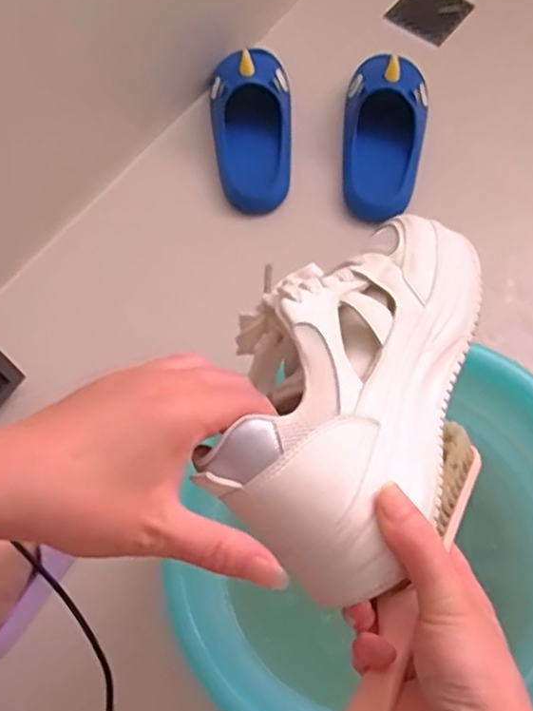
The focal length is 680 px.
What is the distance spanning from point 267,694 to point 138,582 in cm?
22.6

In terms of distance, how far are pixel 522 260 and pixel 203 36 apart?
19.30 inches

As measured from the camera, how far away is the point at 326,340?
337mm

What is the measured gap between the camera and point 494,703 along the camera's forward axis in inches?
10.24

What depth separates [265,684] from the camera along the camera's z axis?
1.731 feet

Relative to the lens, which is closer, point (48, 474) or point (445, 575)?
point (48, 474)

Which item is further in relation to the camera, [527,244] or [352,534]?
[527,244]

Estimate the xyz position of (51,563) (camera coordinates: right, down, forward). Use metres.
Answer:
(-0.221, 0.213, 0.682)

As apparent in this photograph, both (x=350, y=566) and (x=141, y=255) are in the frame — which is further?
(x=141, y=255)

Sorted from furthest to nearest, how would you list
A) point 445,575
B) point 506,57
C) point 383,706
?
point 506,57, point 383,706, point 445,575

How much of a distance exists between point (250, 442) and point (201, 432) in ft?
0.08

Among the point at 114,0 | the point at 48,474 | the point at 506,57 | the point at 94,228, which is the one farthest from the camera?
the point at 506,57

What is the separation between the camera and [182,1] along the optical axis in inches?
32.82

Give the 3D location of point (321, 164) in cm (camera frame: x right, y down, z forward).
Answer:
(7.2, -24.7, 90.8)

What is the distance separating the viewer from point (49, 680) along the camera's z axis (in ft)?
2.13

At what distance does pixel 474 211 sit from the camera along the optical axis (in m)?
0.85

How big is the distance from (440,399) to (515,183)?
0.61 meters

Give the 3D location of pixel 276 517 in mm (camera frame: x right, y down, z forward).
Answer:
(5, 73, 302)

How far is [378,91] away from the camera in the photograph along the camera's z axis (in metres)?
0.84

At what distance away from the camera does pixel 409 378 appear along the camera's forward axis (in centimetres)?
35.9

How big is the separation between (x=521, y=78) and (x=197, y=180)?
0.47 meters

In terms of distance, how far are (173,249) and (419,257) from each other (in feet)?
1.74

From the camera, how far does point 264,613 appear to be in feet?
1.98
